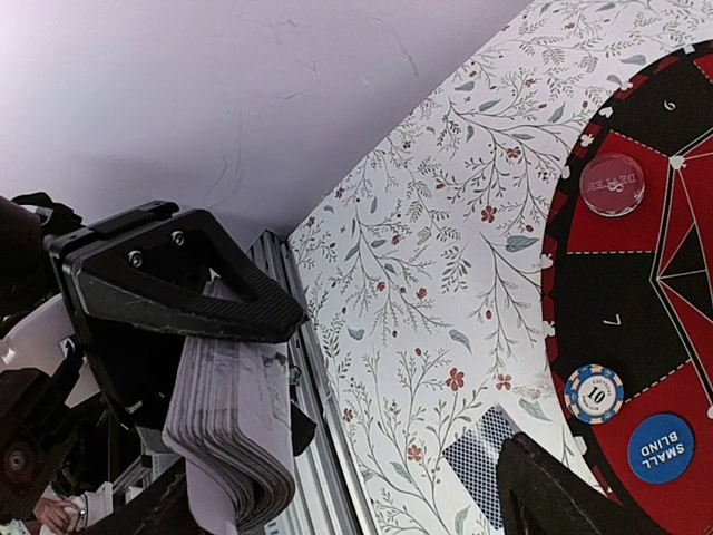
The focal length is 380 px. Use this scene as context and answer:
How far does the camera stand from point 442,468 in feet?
0.945

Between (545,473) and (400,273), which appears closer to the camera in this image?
(545,473)

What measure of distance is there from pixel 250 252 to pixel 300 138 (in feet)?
0.746

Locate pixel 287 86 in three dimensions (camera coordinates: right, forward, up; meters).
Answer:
(-0.101, 0.500, 0.259)

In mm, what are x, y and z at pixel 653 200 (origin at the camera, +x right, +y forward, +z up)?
(243, 244, 54)

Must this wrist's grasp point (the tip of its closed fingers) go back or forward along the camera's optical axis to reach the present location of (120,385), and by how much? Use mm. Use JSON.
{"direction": "forward", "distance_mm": 41}

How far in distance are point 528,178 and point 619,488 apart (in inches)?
11.21

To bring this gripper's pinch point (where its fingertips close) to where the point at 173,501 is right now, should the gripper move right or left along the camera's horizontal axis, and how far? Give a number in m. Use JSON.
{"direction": "left", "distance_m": 0.039}

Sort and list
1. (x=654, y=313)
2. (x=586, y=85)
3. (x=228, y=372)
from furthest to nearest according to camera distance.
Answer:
(x=586, y=85) > (x=654, y=313) > (x=228, y=372)

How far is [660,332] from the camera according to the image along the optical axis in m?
0.211

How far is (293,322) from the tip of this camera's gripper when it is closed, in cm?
4.5

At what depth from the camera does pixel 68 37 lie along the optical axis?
0.339m

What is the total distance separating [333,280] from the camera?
18.98 inches

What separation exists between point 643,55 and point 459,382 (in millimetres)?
395

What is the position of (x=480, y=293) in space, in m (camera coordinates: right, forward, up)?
(0.111, 0.334, -0.025)

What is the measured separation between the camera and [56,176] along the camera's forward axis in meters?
0.460

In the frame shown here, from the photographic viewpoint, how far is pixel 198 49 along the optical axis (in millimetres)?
424

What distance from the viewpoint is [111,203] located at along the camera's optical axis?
1.732 feet

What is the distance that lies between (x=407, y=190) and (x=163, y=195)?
1.271ft

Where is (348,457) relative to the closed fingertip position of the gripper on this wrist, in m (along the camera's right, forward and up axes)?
(-0.012, 0.264, -0.144)

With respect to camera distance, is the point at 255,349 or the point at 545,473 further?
the point at 255,349

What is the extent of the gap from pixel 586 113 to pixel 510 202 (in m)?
0.129

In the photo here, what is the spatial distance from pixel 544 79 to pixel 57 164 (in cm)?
69.3

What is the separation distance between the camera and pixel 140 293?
4.14 inches

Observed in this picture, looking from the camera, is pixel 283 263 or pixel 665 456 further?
pixel 283 263

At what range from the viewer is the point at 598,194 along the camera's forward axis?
0.276m

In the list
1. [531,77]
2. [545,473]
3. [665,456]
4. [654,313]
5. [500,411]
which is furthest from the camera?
[531,77]
